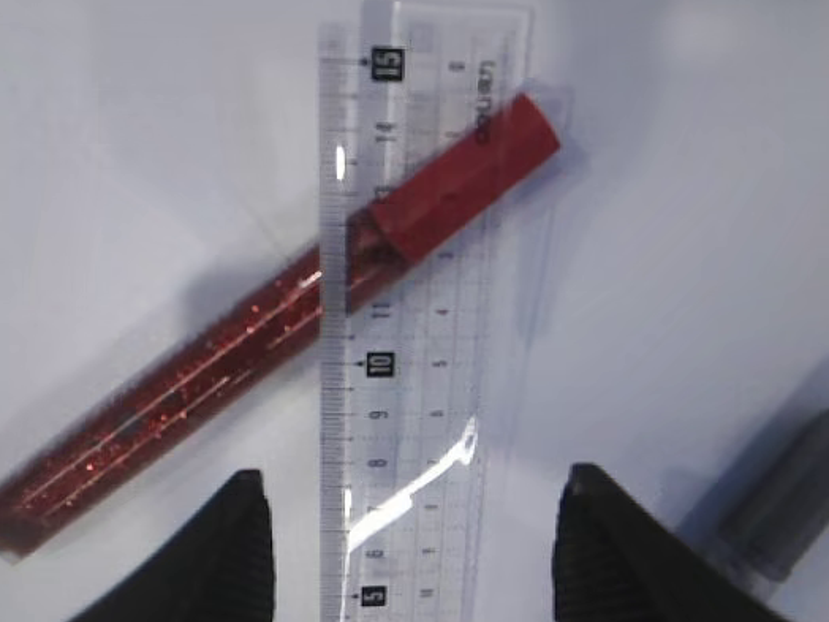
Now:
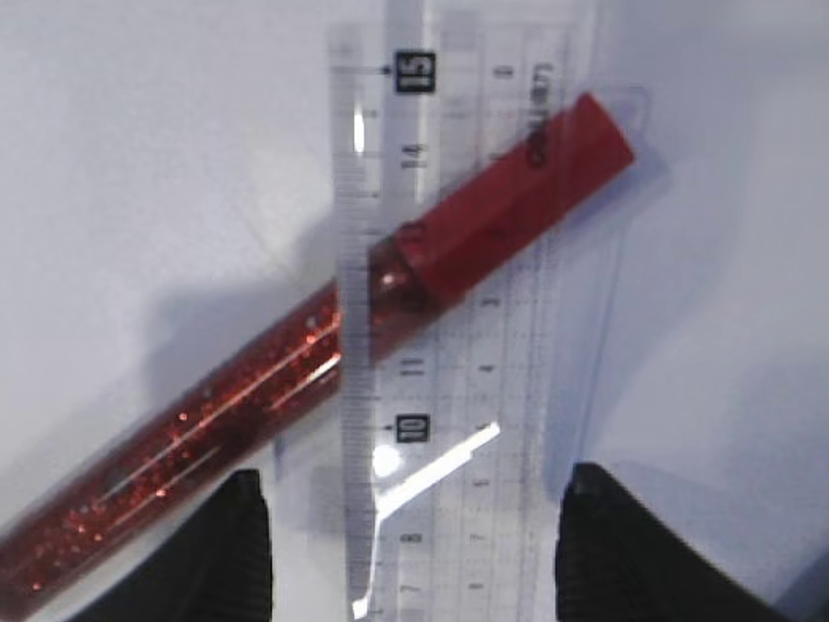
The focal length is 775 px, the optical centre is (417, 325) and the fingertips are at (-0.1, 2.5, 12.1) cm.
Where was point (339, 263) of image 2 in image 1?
[322, 220]
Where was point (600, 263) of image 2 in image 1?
[535, 235]
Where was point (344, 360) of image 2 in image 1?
[324, 305]
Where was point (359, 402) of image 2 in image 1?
[336, 341]
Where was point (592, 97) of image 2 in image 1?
[526, 95]
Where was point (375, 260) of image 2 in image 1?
[353, 218]
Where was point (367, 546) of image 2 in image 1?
[339, 471]
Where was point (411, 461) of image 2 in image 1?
[380, 393]
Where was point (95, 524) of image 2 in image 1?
[103, 461]
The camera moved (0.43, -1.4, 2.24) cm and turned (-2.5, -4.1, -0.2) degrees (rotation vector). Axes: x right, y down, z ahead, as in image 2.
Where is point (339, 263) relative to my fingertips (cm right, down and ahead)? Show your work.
Same point in image 1: (322, 220)
Lens distortion: small
Without the rotation = (322, 220) rotated by (2.5, 4.1, 0.2) degrees = (378, 186)
Disparity in y = 186 - 263 = -77 px
Pixels from centre = 186 - 325 = -139 px
Depth = (focal length × move down - pixels from centre × move ahead) / disparity = (775 × (-1.4) - (-139) × 2.24) / (-77) = (-1085 - (-311.36)) / (-77) = -773.64 / (-77) = 10.0 cm
Right of the camera = (x - centre x) × depth / focal length = (339 - 417) × 10.0 / 775 = -1.0 cm
Down from the camera = (y - centre y) × depth / focal length = (263 - 325) × 10.0 / 775 = -0.8 cm
From the fingertips = (right, down, depth) - fingertips = (-1.0, -0.8, 10.0) - (-0.1, 2.5, 12.1) = (-0.9, -3.3, -2.1) cm
Would the fingertips close on that exact spot? no
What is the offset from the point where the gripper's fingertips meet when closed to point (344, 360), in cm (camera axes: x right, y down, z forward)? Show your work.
Same point in image 1: (324, 305)
Lens distortion: small
Without the rotation = (324, 305) rotated by (2.5, 4.1, 0.2) degrees = (380, 271)
Disparity in y = 271 - 360 = -89 px
Pixels from centre = 271 - 325 = -54 px
Depth = (focal length × move down - pixels from centre × move ahead) / disparity = (775 × (-1.4) - (-54) × 2.24) / (-89) = (-1085 - (-120.96)) / (-89) = -964.04 / (-89) = 10.8 cm
Right of the camera = (x - centre x) × depth / focal length = (344 - 417) × 10.8 / 775 = -1.0 cm
Down from the camera = (y - centre y) × depth / focal length = (360 - 325) × 10.8 / 775 = 0.5 cm
From the fingertips = (right, down, depth) - fingertips = (-1.0, 0.5, 10.8) - (-0.1, 2.5, 12.1) = (-0.9, -2.0, -1.3) cm
Would the fingertips close on that exact spot? no
